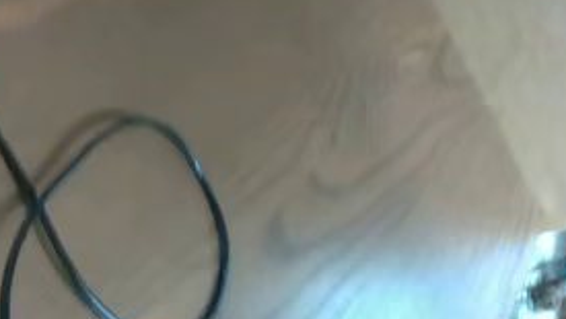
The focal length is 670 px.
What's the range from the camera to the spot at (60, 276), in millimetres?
~324 millimetres
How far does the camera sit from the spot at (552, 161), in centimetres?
~86.8 centimetres
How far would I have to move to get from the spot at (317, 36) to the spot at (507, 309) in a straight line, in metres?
~0.352 metres
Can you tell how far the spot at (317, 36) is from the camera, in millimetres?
~613 millimetres
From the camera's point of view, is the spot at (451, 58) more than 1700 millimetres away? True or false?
false
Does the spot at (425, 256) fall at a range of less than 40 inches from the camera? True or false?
true
